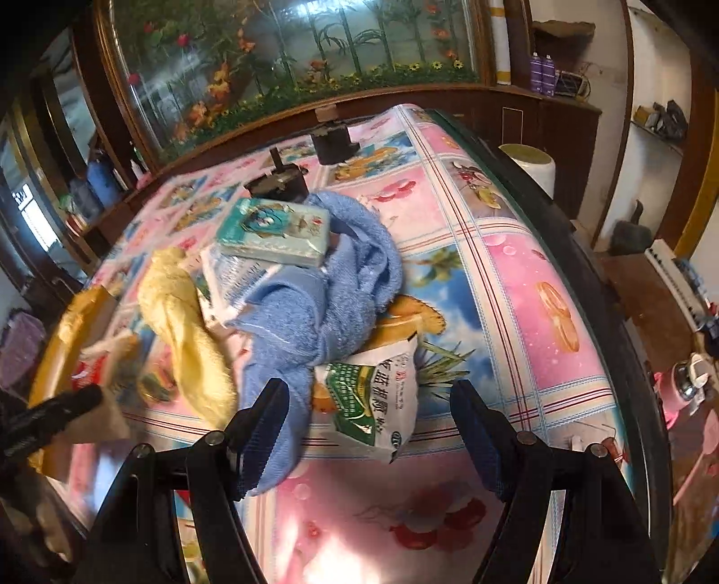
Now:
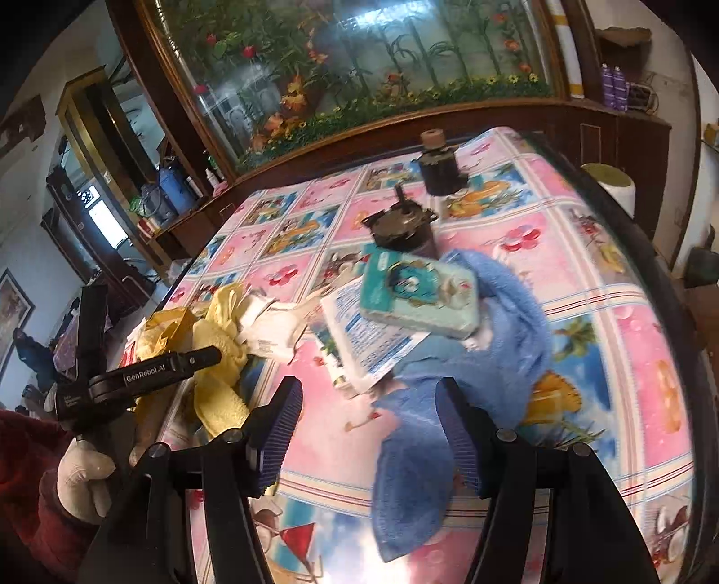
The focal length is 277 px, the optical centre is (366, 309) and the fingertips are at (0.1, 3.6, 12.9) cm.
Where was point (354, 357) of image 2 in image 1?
[219, 293]
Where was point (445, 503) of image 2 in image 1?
[302, 430]
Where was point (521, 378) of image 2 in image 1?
[364, 293]
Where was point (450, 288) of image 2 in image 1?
[301, 223]
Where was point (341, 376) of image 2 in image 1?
[211, 315]
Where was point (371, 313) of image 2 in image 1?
[226, 247]
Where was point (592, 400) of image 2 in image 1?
[458, 321]
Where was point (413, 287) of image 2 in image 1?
[267, 224]
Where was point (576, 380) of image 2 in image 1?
[439, 303]
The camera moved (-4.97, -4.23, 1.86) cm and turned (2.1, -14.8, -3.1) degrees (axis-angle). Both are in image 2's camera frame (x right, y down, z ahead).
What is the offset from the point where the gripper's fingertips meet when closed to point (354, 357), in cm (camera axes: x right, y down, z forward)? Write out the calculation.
Same point in image 1: (219, 293)
Lens distortion: noticeable, but triangulation still works here
With the camera's turn undone = (219, 293) rotated by (-2.1, 14.8, 3.1) degrees = (302, 299)
Parallax in y = 299 - 357 = -58 px
Pixels from centre = 299 - 309 = -10 px
Depth = (focal length * move down - pixels from centre * move ahead) / parallax = (277 * (-4.23) - (-10) * 1.86) / (-58) = (-1171.71 - (-18.6)) / (-58) = -1153.11 / (-58) = 19.9 cm
Right of the camera = (x - centre x) * depth / focal length = (354 - 366) * 19.9 / 277 = -0.9 cm
Down from the camera = (y - centre y) * depth / focal length = (357 - 309) * 19.9 / 277 = 3.4 cm
Offset = (right, down, depth) - fingertips = (-0.9, 3.4, 19.9) - (0.1, 3.6, 12.9) = (-1.0, -0.2, 7.0) cm
If I closed now, would that point be between the fingertips? no
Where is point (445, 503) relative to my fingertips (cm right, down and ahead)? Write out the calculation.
Same point in image 1: (302, 430)
Lens distortion: too large to triangulate
Depth by eye: about 13.1 cm
Right of the camera: about 4.7 cm
Down from the camera: about 11.6 cm
Offset = (right, down, depth) - fingertips = (4.7, 11.6, 13.1) - (0.1, 3.6, 12.9) = (4.6, 8.0, 0.2) cm
If I closed now, would that point be between the fingertips? no
